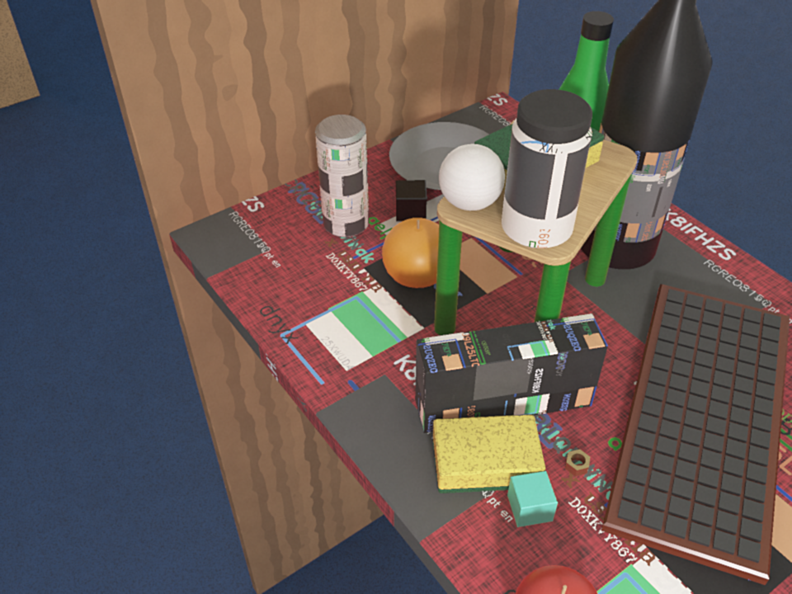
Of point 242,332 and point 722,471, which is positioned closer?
point 722,471

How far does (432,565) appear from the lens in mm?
684

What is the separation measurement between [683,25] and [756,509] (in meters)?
0.419

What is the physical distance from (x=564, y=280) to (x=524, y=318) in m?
0.151

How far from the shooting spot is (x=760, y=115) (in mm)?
2764

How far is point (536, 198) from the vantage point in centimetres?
65.4

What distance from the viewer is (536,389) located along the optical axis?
0.746 m

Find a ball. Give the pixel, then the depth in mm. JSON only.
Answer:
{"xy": [472, 176], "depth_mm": 691}

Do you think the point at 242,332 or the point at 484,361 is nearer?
the point at 484,361

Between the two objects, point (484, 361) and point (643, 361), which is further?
point (643, 361)

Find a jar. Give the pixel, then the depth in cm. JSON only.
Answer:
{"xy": [546, 167], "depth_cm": 63.2}

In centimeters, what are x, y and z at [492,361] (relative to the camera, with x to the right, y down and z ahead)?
(8.2, 5.5, 70.7)

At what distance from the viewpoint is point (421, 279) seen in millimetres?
857

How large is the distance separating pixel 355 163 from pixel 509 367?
294mm

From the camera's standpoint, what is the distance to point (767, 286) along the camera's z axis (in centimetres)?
89.3

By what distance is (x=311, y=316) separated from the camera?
34.02 inches

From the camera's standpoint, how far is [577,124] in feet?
2.010

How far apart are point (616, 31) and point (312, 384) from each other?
9.052 feet

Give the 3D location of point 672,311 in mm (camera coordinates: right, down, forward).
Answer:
(281, 15, 844)
